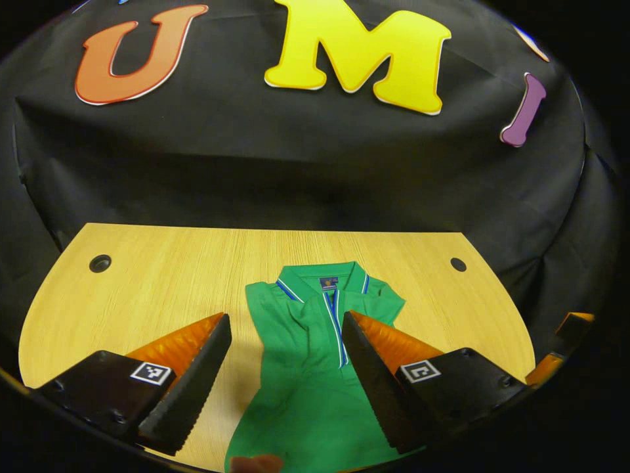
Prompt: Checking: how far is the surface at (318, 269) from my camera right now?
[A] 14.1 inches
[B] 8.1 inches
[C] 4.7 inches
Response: A

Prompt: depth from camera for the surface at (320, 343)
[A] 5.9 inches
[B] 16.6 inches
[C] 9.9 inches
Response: C

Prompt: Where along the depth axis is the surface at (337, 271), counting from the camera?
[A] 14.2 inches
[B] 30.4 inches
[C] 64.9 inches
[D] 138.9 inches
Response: A

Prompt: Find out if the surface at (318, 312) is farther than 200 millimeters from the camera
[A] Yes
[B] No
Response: A

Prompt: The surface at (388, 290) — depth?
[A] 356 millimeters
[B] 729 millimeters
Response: A

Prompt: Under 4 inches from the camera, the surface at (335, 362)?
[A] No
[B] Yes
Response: A

